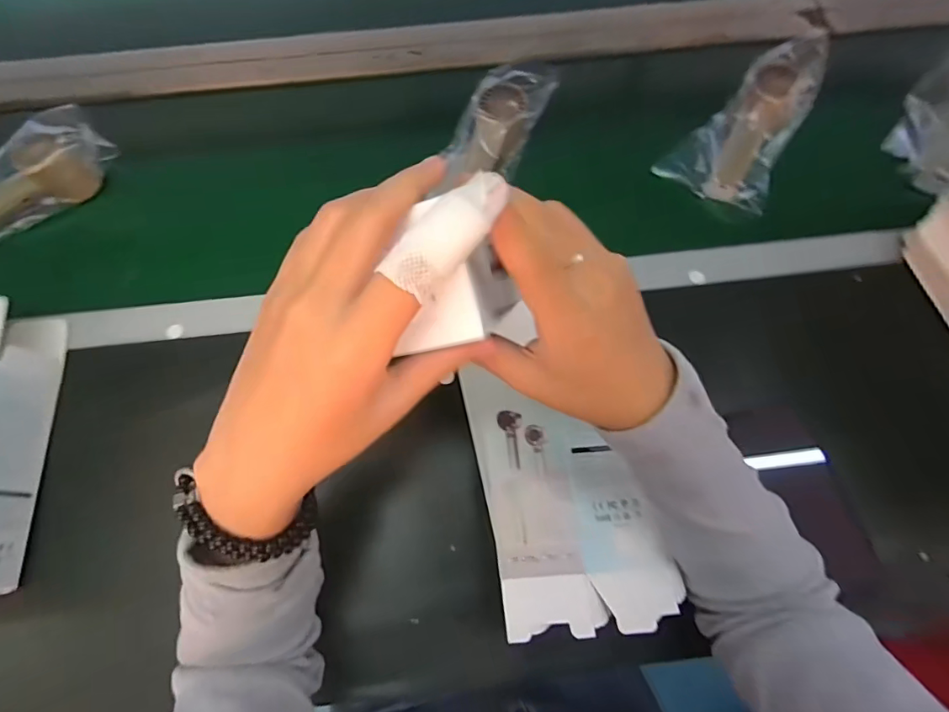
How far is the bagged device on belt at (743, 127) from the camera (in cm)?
50.6
